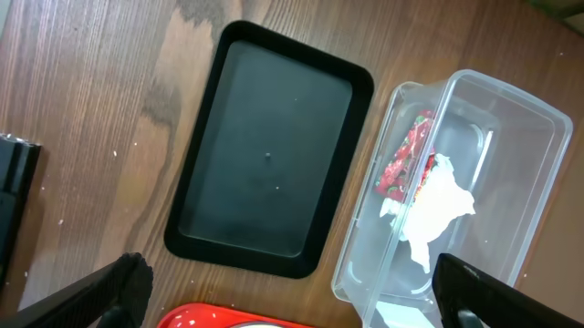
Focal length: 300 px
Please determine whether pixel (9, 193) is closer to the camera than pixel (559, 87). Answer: yes
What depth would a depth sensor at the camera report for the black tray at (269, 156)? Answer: ~37.5 cm
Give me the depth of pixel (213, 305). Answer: ~37.8 cm
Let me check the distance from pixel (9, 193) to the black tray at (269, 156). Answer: ~27.5 cm
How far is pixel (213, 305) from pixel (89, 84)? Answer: ~30.0 cm
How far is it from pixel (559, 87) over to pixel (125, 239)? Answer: ~67.5 cm
